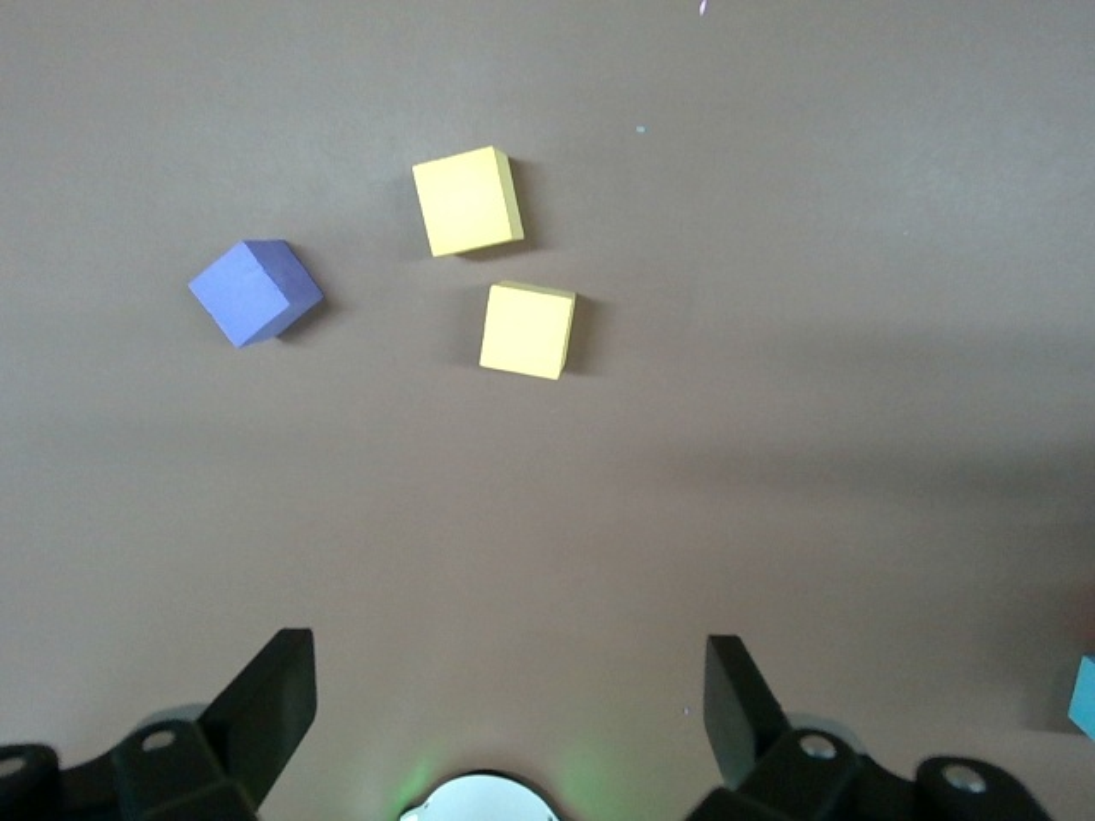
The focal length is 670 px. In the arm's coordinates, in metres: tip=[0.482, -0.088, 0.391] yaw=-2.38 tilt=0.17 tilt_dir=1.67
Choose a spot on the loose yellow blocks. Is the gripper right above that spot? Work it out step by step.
Loose yellow blocks: pixel (467, 200)
Going straight down, the gripper lands at: (589, 387)
Gap right in the picture ≈ -0.081 m
Gap up in the picture ≈ 0.144 m
Picture right, in the arm's axes = (cos(yaw), sin(yaw)) = (cos(-2.38), sin(-2.38)) = (-0.724, -0.690)
Picture up, in the arm's axes = (-sin(yaw), cos(yaw)) = (0.690, -0.724)
Move = gap right * picture right + gap up * picture up = -0.081 * (-0.724, -0.690) + 0.144 * (0.690, -0.724) = (0.158, -0.048) m
New position = tip + move = (0.482, -0.088) + (0.158, -0.048) = (0.640, -0.136) m
Distance to move = sqrt(0.158^2 + (-0.048)^2) = 0.165 m
Lined up (within 0.02 m)? 0.165 >= 0.02, so no
